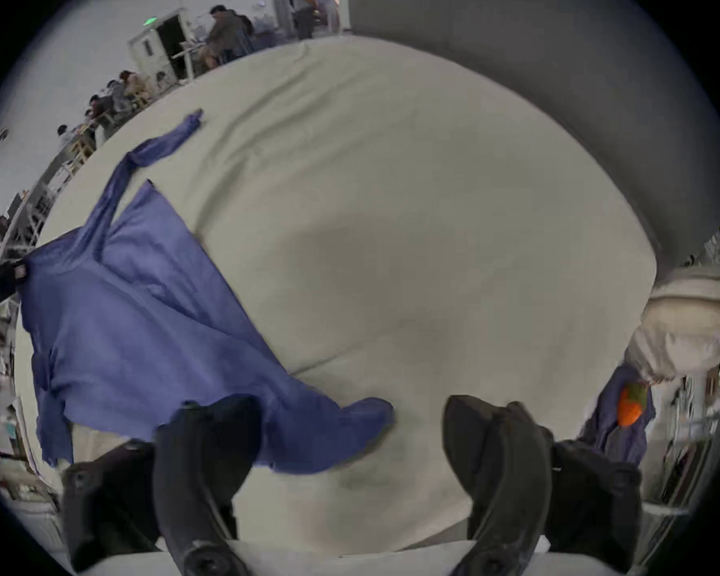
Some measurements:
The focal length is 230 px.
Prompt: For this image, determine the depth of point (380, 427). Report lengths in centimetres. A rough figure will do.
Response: About 12 cm.

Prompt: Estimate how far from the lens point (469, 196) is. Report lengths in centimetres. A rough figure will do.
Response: It's roughly 18 cm from the lens.

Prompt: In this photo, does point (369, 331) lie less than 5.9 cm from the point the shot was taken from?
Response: no

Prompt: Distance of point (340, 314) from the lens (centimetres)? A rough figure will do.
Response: Point (340, 314) sits about 14 cm away.

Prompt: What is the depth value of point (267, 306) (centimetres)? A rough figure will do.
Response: Maybe 14 cm.

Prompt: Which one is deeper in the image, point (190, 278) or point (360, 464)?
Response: That would be point (190, 278).

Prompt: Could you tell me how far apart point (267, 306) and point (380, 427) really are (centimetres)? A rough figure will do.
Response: approx 11 cm

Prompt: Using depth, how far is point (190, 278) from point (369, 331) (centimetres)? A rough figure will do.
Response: My estimate is 15 cm.

